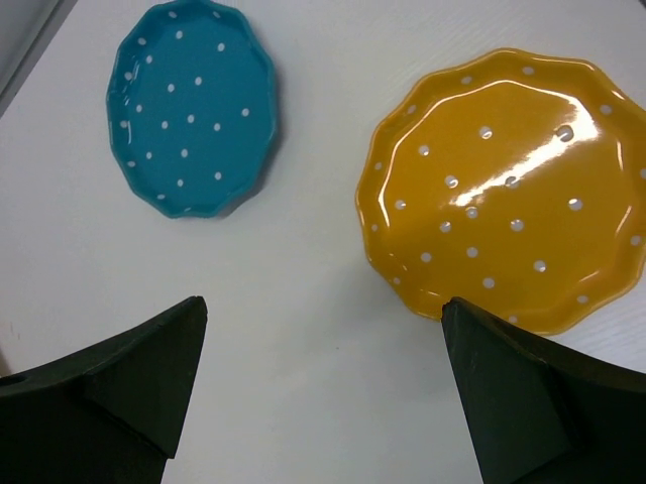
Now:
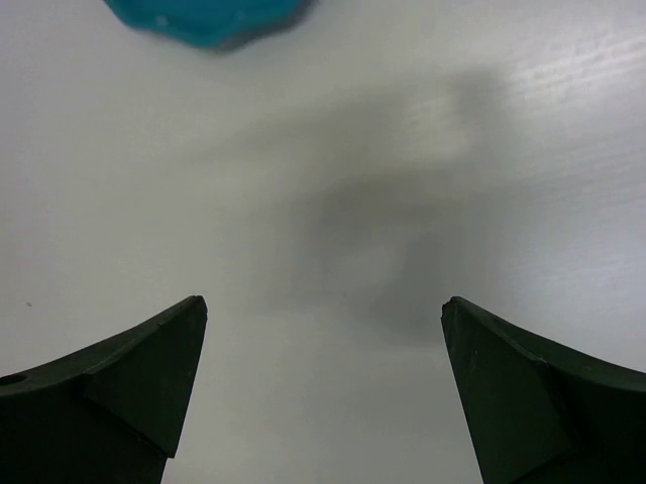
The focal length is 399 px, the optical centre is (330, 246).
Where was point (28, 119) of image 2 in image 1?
[116, 291]
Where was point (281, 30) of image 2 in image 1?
[253, 195]
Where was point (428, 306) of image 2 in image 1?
[391, 340]
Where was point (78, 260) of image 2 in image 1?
hidden
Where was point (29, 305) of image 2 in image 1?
hidden
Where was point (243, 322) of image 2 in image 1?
[275, 394]
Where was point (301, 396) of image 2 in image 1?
[331, 445]
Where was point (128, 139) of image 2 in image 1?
[178, 285]
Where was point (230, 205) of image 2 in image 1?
[248, 309]
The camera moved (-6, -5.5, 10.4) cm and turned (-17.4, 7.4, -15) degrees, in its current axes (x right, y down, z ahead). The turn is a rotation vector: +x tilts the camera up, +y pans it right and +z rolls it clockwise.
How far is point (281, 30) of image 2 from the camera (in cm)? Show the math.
Match in image 1: (253, 195)
Lens distortion: small
Without the rotation = (253, 195) rotated by (17.4, -7.4, 15) degrees = (223, 31)
Shift in x = 223 - 281 = -58 px
Pixels from centre = 223 - 330 = -107 px
Depth = (focal length · move right - pixels from centre · move ahead) / shift = (399 · (-6) - (-107) · 10.4) / (-58) = (-2394 - (-1112.8)) / (-58) = -1281.2 / (-58) = 22.1 cm
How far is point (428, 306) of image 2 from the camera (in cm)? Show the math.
Match in image 1: (391, 340)
Lens distortion: small
Without the rotation = (391, 340) rotated by (17.4, -7.4, 15) degrees = (328, 223)
Shift in x = 328 - 428 = -100 px
Pixels from centre = 328 - 330 = -2 px
Depth = (focal length · move right - pixels from centre · move ahead) / shift = (399 · (-6) - (-2) · 10.4) / (-100) = (-2394 - (-20.8)) / (-100) = -2373.2 / (-100) = 23.7 cm
